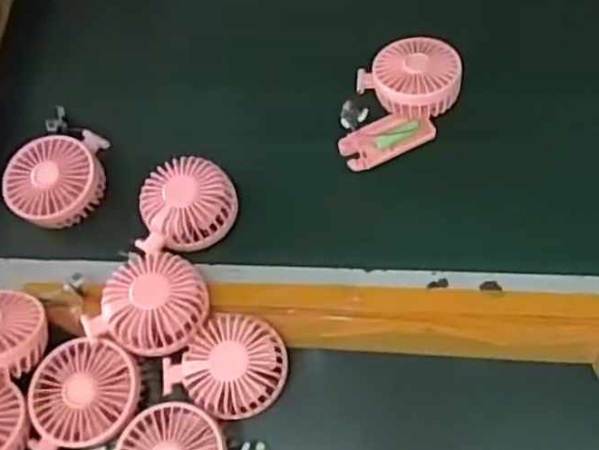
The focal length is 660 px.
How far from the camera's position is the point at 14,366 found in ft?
1.99

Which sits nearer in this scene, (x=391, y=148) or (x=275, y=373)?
(x=275, y=373)

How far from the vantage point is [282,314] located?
626mm

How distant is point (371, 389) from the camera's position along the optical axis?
0.63 metres

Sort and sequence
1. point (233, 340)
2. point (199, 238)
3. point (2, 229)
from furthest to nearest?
point (2, 229) > point (199, 238) > point (233, 340)

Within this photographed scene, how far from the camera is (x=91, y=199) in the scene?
69.3 centimetres

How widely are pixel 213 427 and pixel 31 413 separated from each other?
15.6 centimetres

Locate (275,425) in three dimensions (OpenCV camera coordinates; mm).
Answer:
(-20, 181, 614)

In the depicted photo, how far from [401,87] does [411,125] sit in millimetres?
40

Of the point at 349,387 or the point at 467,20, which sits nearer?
the point at 349,387

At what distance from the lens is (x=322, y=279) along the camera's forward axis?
2.080ft

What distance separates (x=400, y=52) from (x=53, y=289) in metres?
0.41

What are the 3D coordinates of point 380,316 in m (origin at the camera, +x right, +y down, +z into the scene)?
(0.077, 0.086, 0.626)

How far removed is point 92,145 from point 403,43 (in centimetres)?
33.6

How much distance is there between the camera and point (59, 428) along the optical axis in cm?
59.8

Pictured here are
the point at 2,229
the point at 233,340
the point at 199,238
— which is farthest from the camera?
the point at 2,229

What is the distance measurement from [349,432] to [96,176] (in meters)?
0.35

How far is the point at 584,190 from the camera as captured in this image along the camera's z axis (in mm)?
753

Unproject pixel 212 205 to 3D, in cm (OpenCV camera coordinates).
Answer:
(-8.2, -1.9, 65.0)

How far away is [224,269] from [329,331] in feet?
0.38

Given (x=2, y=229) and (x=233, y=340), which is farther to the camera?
(x=2, y=229)

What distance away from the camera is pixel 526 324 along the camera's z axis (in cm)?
60.0

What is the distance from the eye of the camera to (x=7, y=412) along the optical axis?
60.1 cm
